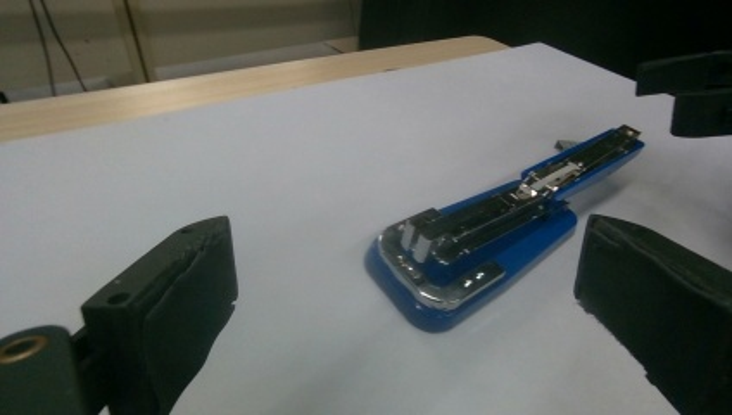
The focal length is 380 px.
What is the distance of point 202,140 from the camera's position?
0.256m

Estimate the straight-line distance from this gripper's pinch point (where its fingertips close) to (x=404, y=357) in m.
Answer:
0.073

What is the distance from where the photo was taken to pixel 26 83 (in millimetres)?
1025

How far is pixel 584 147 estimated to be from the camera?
24.6cm

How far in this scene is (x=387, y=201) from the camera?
0.767 feet

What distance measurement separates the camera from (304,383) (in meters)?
0.147

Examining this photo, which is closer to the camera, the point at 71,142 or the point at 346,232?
the point at 346,232

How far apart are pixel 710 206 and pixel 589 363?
0.201 m

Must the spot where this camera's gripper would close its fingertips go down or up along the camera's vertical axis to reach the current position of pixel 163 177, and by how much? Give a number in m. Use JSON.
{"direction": "up", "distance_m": 0.026}

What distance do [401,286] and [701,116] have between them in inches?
6.96

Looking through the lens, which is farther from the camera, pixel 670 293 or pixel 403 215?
pixel 403 215

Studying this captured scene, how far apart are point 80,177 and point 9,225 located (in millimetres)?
42

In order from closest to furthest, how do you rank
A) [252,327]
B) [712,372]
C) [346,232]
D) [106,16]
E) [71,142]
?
[712,372], [252,327], [346,232], [71,142], [106,16]

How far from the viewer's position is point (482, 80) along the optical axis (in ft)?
1.312

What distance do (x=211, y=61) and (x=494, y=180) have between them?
54.70 inches

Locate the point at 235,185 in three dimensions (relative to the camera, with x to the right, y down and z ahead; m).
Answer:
(-0.079, -0.013, 0.226)

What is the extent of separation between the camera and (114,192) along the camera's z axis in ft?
0.686

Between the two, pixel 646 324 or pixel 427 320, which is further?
pixel 427 320

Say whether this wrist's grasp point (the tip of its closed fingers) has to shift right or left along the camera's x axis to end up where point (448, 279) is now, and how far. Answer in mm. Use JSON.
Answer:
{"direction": "right", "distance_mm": 28}

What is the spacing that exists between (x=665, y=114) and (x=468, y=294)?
0.377 meters

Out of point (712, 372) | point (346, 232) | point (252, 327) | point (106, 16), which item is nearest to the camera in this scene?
point (712, 372)

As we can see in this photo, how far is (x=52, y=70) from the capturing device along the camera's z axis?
41.08 inches

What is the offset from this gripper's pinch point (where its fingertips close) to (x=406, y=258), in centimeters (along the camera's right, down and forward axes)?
(0.9, 1.6, 6.4)

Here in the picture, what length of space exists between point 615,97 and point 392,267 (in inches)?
15.09

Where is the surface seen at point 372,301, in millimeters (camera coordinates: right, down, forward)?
(3, 44, 178)

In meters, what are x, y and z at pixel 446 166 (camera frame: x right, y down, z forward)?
(0.058, -0.030, 0.271)

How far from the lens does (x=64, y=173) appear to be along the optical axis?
215mm
